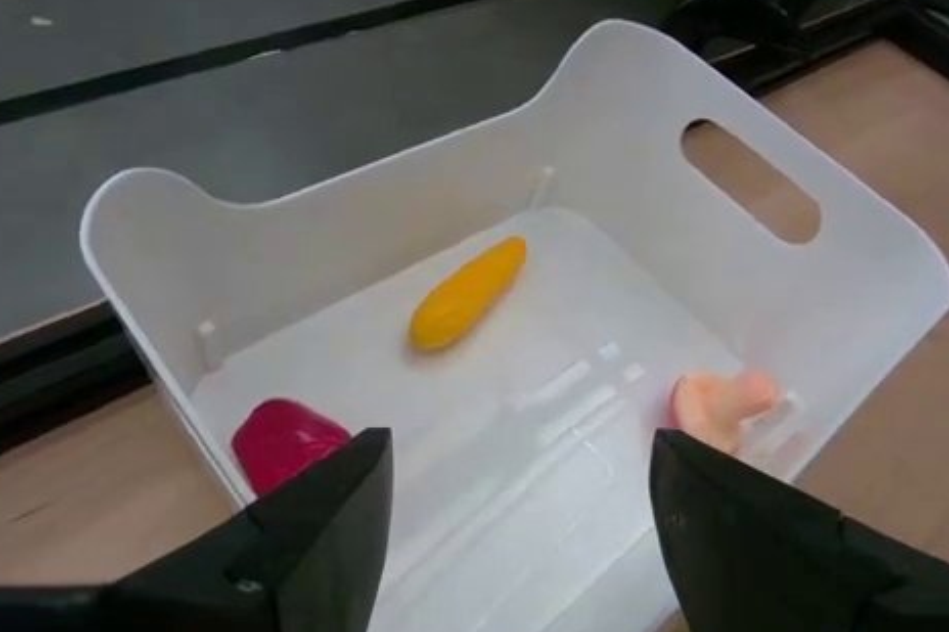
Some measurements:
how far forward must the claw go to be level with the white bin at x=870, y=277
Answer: 0.102 m.
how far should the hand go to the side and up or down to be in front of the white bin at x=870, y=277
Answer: Right 0.115 m, then up 0.005 m.
